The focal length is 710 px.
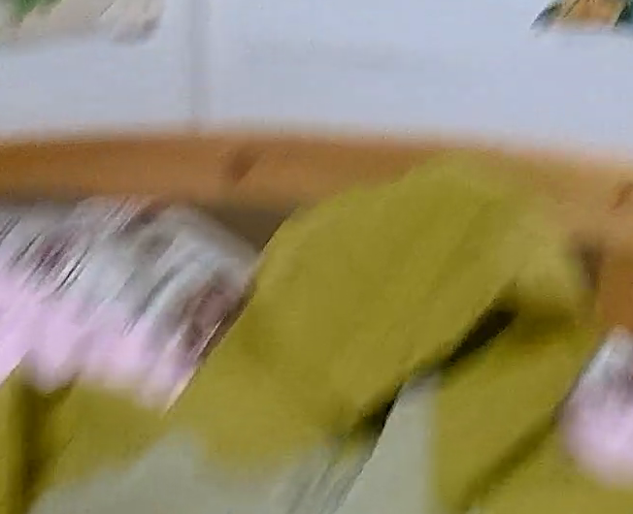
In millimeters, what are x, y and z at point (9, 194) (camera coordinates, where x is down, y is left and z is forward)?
(-76, 319, 701)

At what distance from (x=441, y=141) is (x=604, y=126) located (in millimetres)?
125

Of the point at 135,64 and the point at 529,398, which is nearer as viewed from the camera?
the point at 529,398

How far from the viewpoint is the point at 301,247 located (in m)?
0.466

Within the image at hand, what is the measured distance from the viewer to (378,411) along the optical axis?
0.373 m

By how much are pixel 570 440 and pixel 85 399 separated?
0.281 m

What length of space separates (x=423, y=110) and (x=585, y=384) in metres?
0.268

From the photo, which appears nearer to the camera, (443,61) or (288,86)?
(443,61)

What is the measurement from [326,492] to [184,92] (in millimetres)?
446

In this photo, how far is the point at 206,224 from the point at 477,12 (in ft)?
0.911

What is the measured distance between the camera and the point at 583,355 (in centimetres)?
32.5

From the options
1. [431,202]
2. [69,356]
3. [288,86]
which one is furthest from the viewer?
[288,86]

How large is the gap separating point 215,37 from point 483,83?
0.822 feet

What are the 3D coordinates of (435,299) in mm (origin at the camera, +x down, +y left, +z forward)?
(21, -61, 366)

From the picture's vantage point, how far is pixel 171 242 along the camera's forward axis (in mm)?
591

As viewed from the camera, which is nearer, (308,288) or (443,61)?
(308,288)

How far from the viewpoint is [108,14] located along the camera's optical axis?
0.678 m

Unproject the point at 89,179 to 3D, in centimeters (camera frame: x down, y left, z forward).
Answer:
(-7.8, 21.2, 64.9)

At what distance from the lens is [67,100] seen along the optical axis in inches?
28.75

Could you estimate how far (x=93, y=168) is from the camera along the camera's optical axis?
646 mm

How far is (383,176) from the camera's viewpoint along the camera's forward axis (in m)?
0.518

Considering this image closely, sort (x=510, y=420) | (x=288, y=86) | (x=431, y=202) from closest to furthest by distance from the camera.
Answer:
(x=510, y=420)
(x=431, y=202)
(x=288, y=86)

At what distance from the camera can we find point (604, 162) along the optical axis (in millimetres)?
442
